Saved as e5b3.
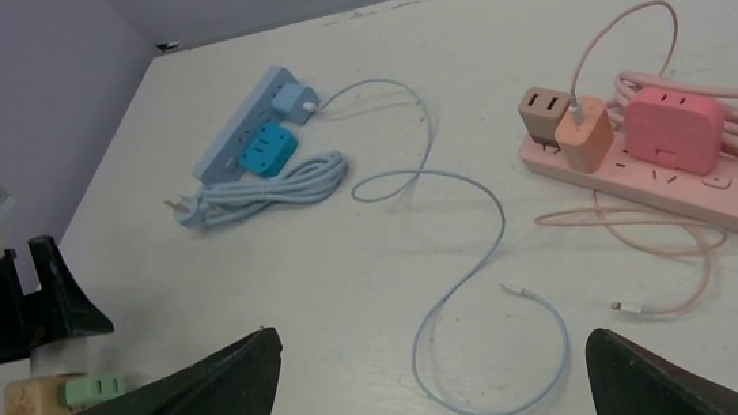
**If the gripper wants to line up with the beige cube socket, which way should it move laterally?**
right

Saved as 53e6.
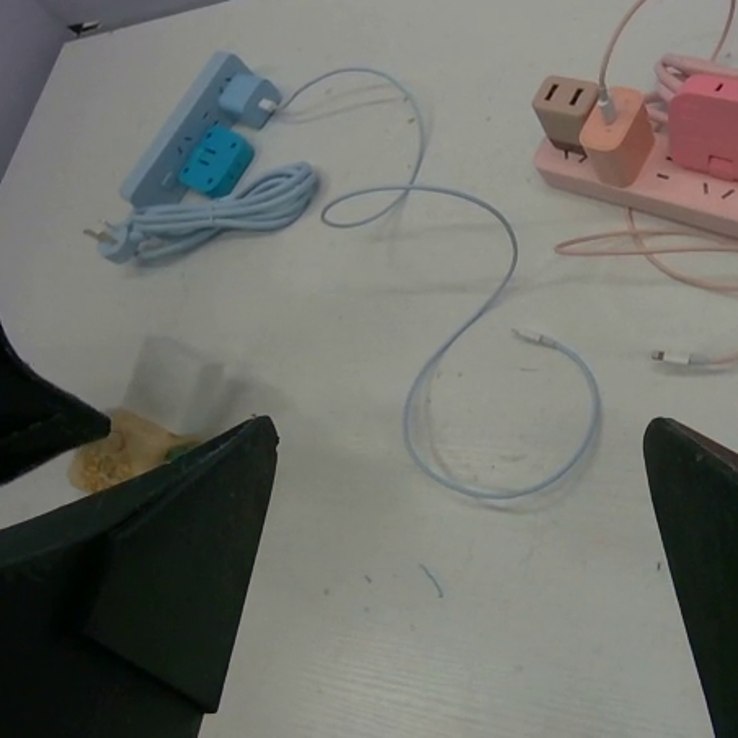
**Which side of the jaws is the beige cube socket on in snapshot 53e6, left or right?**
right

